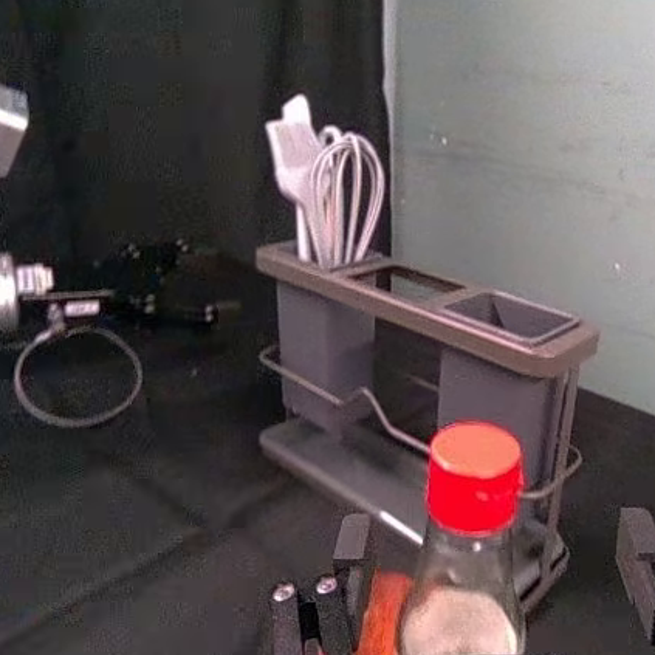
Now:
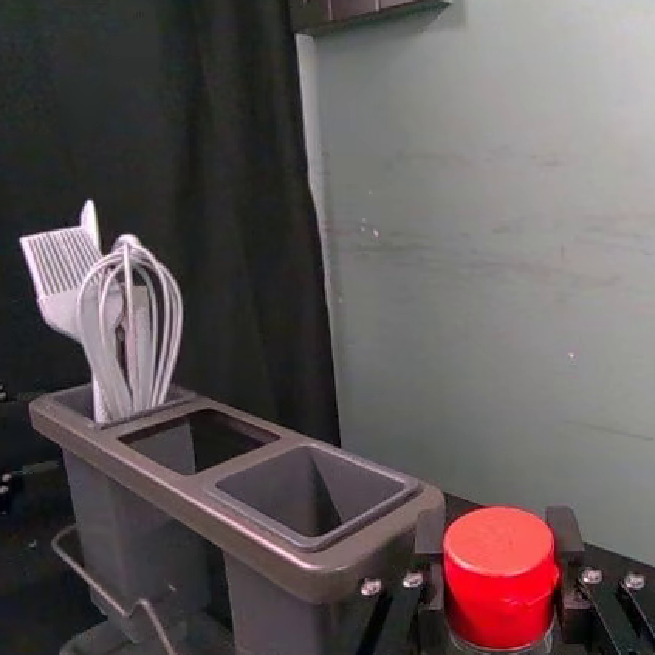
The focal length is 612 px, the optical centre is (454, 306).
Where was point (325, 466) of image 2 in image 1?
[504, 307]
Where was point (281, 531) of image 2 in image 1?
[507, 334]
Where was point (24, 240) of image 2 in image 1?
[270, 126]
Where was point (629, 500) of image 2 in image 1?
[650, 395]
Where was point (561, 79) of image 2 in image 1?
[642, 13]
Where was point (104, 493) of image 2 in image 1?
[318, 320]
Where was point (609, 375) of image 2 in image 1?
[648, 286]
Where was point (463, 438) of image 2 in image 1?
hidden
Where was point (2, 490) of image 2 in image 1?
[208, 318]
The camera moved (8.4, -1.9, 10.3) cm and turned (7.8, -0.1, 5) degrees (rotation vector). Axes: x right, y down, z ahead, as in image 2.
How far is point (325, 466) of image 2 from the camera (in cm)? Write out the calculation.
Same point in image 1: (504, 307)
Lens distortion: small
With the camera's turn undone = (504, 307) rotated by (-7.8, 0.1, -5) degrees = (509, 386)
Parallax in x = 509 - 325 = 184 px
Pixels from centre = 509 - 454 = 55 px
Depth = (focal length * move right - pixels from centre * move ahead) / parallax = (612 * 8.4 - 55 * 10.3) / 184 = (5140.8 - 566.5) / 184 = 4574.3 / 184 = 24.9 cm
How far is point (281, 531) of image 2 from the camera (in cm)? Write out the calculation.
Same point in image 1: (507, 334)
Lens distortion: small
With the camera's turn undone = (507, 334) rotated by (-7.8, 0.1, -5) degrees = (515, 414)
Parallax in x = 515 - 281 = 234 px
Pixels from centre = 515 - 454 = 61 px
Depth = (focal length * move right - pixels from centre * move ahead) / parallax = (612 * 8.4 - 61 * 10.3) / 234 = (5140.8 - 628.3) / 234 = 4512.5 / 234 = 19.3 cm
